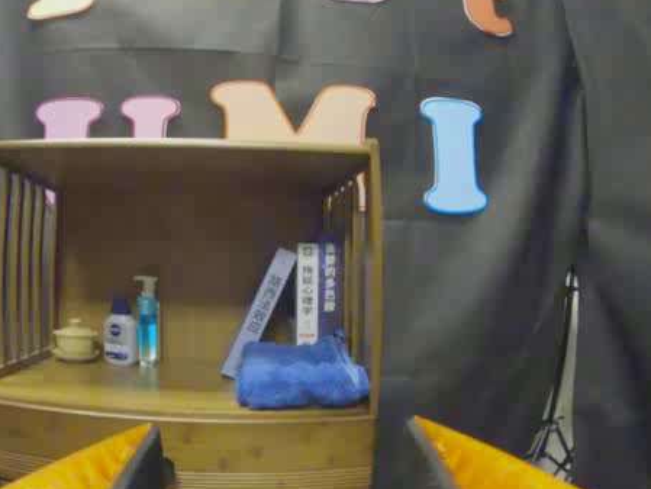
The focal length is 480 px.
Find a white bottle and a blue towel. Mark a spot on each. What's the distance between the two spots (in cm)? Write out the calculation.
White bottle: pixel (118, 333), depth ≈ 81.9 cm
Blue towel: pixel (292, 376), depth ≈ 58.6 cm
Difference in the image plane ≈ 31.6 cm
Depth difference = 81.9 − 58.6 = 23.3 cm
Total distance = √(difference in the image plane² + depth difference²) = √(31.6² + 23.3²) = 39.3 cm
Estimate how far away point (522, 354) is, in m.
1.040
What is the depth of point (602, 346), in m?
1.011
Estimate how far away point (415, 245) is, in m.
1.021
